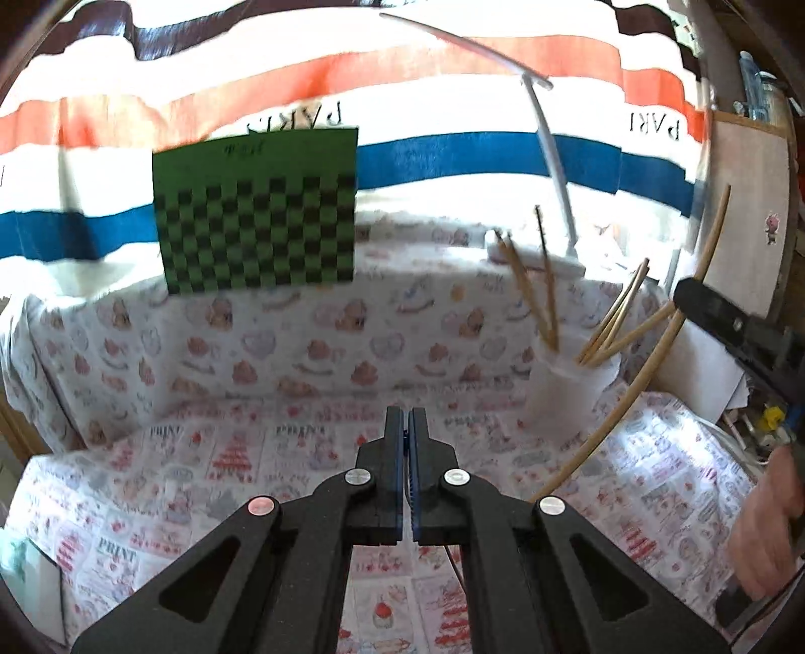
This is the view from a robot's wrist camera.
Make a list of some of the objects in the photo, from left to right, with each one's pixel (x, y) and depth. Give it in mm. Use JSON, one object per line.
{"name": "green checkered board", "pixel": [272, 209], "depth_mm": 209}
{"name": "white plastic cup", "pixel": [563, 394], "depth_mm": 262}

